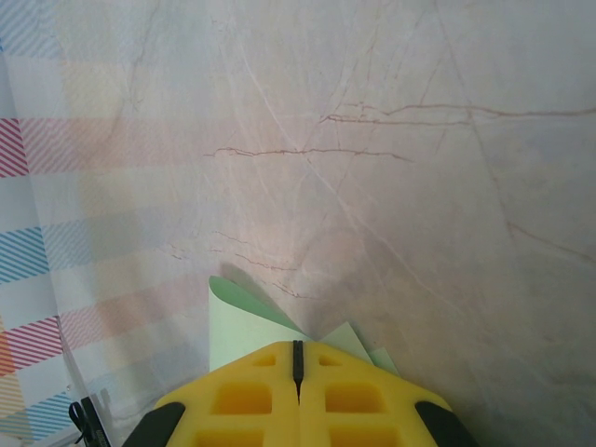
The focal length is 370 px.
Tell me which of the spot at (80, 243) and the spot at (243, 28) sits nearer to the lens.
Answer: The spot at (243, 28)
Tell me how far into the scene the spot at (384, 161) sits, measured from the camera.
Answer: ~6.6 centimeters
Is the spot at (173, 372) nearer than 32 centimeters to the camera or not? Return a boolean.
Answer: True
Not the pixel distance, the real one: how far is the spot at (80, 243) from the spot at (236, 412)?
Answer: ~30.8 centimeters
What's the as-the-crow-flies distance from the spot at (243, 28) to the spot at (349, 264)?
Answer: ~6.3 centimeters
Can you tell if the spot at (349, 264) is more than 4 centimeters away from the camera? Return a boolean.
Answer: True
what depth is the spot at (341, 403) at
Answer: ~7.2 centimeters
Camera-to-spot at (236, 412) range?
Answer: ~7.2 centimeters
